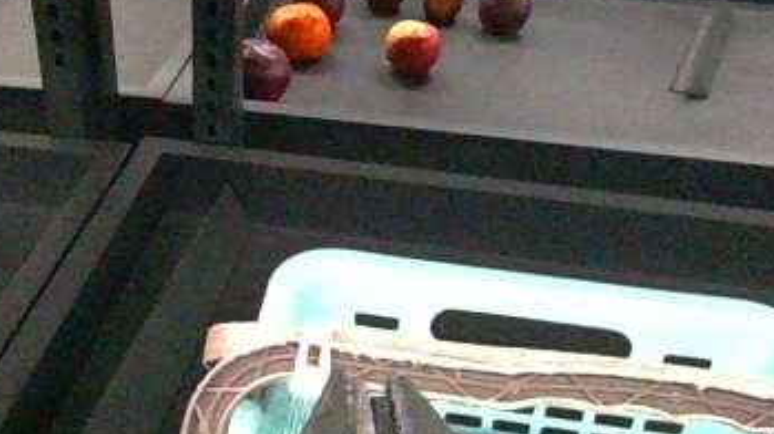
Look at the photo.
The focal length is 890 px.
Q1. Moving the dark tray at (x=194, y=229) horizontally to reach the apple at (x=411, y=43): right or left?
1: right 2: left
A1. 1

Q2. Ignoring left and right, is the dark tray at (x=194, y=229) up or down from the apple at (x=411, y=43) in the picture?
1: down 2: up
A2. 1

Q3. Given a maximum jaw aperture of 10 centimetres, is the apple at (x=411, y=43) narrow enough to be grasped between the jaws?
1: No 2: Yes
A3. 2

